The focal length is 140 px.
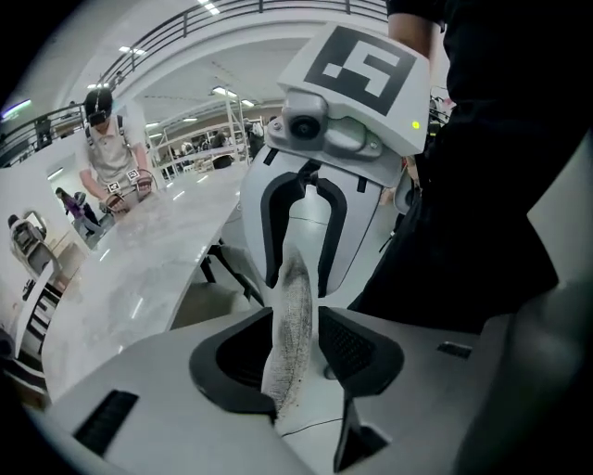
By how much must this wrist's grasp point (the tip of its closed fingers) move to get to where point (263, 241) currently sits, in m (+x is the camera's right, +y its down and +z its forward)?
(-0.036, -0.051, 0.007)

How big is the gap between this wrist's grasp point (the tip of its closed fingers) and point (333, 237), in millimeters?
59

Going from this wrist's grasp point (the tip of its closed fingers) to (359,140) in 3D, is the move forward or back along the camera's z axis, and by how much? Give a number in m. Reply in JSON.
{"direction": "back", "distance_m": 0.021}

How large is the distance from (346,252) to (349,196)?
46mm

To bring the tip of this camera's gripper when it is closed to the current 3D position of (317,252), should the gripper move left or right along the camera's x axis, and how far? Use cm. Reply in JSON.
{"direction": "right", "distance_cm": 18.9}

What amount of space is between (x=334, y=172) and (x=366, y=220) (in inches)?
1.87

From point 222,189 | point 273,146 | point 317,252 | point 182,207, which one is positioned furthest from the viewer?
point 317,252

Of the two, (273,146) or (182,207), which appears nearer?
(273,146)

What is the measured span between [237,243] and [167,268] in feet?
3.958

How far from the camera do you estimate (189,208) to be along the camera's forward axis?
1.273 feet

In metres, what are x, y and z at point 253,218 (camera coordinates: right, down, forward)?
(-0.036, -0.017, 0.115)

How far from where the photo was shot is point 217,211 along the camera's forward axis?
0.360m

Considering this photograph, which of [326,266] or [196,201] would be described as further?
[196,201]

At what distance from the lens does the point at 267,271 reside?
0.384 feet

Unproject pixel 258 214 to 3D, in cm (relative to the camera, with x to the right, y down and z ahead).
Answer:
(-3.1, -2.0, 11.4)

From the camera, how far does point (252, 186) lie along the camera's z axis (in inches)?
4.37

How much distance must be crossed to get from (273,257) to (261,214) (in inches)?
1.48

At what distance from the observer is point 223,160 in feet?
7.592

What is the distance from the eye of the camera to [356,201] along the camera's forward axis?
107 millimetres

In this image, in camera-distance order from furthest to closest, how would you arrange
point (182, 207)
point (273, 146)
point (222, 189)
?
point (222, 189), point (182, 207), point (273, 146)

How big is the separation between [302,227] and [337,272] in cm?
145.9

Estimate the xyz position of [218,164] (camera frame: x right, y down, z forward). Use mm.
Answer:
(-1483, -1399, 2270)

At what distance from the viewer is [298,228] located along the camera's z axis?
1560mm

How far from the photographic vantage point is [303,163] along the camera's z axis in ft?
0.347

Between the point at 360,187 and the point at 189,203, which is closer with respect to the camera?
the point at 360,187

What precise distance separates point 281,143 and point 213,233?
262 mm

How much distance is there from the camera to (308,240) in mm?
1415
